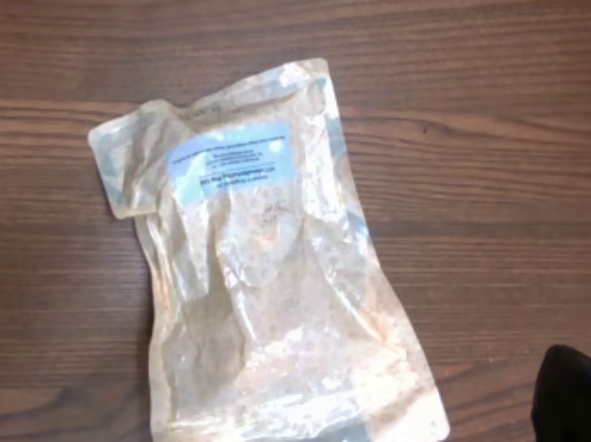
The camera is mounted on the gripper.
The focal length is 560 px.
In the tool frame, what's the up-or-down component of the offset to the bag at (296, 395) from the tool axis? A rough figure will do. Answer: down: 16 cm
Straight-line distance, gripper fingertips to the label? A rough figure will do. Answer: 22 cm
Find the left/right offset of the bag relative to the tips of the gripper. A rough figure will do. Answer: right: 3 cm
